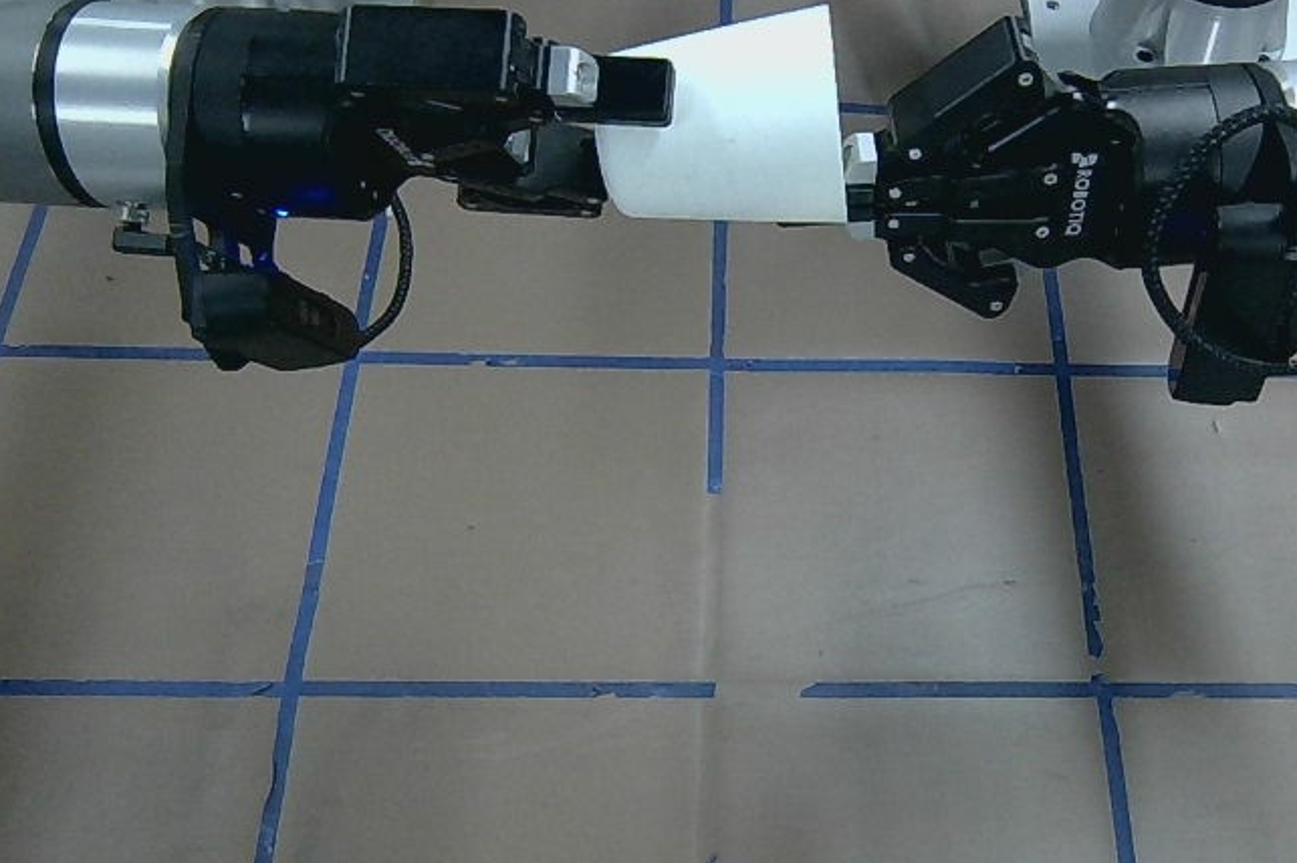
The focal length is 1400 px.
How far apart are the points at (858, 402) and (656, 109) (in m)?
0.496
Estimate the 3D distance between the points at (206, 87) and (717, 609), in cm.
46.2
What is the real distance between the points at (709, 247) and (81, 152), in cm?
54.9
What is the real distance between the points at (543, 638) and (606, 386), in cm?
18.6
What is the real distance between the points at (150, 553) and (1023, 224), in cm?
61.8
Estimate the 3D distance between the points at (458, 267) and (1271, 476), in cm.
58.3
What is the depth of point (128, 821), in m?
0.797
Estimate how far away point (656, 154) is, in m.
0.483
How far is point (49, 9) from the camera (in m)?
0.504
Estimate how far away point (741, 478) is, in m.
0.925
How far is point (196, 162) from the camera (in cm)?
49.2
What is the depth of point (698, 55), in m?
0.483
